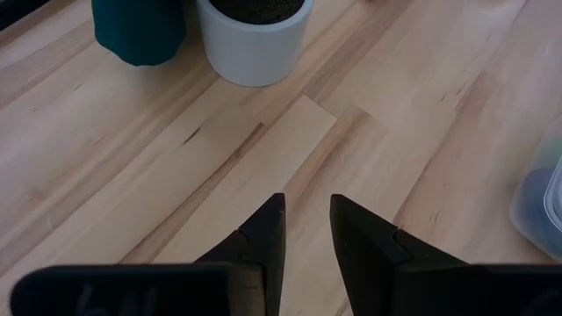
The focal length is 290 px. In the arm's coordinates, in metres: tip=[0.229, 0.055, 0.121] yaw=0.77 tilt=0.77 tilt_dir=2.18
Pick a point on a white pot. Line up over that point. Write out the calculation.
White pot: pixel (252, 52)
Spot straight below the gripper: (271, 248)
Offset right in the image ≈ -0.025 m
Offset up in the image ≈ 0.142 m
Image right, in the arm's axes = (cos(yaw), sin(yaw)) = (cos(0.77), sin(0.77)) = (0.718, 0.696)
Image up, in the arm's axes = (-sin(yaw), cos(yaw)) = (-0.696, 0.718)
Move = offset right × image right + offset up × image up = -0.025 × (0.718, 0.696) + 0.142 × (-0.696, 0.718) = (-0.117, 0.085) m
Target = tip + move = (0.229, 0.055) + (-0.117, 0.085) = (0.112, 0.140) m
Distance to move = √((-0.117)² + 0.085²) = 0.145 m
Already lined up (within 0.02 m)? 0.145 ≥ 0.02, so no
